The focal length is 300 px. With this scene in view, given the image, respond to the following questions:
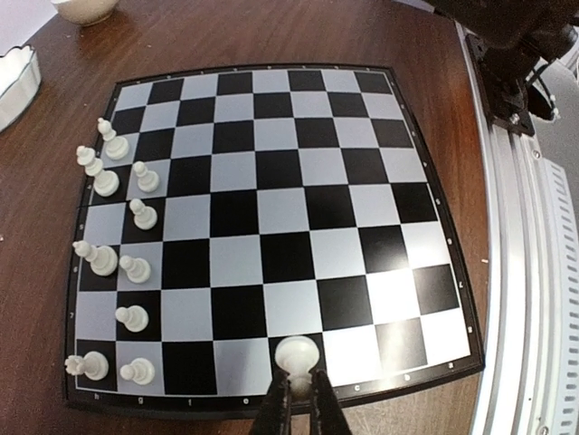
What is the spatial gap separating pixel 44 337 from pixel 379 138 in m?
0.302

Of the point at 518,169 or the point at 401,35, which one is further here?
the point at 401,35

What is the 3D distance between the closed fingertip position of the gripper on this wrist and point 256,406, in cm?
7.6

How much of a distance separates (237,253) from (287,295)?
4.0 centimetres

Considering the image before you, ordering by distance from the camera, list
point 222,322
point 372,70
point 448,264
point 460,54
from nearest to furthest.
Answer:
point 222,322
point 448,264
point 372,70
point 460,54

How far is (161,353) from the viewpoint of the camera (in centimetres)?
15.5

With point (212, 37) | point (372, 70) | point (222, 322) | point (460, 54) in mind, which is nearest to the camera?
point (222, 322)

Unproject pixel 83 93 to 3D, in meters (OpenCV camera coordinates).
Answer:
(-0.236, -0.145, 0.257)

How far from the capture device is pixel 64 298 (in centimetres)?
16.0

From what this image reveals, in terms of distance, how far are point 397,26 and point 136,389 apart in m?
0.477

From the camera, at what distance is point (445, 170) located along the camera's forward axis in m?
0.241

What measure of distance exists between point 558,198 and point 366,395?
28.5 cm

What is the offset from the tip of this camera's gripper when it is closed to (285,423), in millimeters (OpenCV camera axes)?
(-4, -2, -26)

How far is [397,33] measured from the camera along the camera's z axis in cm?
33.2

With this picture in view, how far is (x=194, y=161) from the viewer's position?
20.8 cm

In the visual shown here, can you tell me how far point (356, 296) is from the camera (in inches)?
6.99

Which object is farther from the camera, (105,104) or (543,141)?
(543,141)

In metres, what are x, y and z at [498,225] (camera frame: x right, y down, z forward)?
(0.173, -0.001, 0.224)

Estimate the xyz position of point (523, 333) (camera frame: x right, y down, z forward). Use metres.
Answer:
(0.179, 0.086, 0.186)

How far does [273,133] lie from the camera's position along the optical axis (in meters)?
0.222

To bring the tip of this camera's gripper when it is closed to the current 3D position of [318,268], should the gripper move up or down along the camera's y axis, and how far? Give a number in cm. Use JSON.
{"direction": "up", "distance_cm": 2.7}

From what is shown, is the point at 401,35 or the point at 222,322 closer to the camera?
the point at 222,322

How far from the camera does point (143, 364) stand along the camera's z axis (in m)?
0.145

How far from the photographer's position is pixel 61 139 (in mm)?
232

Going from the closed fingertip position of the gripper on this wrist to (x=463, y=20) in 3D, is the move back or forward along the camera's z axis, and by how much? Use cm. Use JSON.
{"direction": "back", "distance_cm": 2.9}

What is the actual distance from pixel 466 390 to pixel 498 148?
0.233m

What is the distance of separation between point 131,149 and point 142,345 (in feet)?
0.484
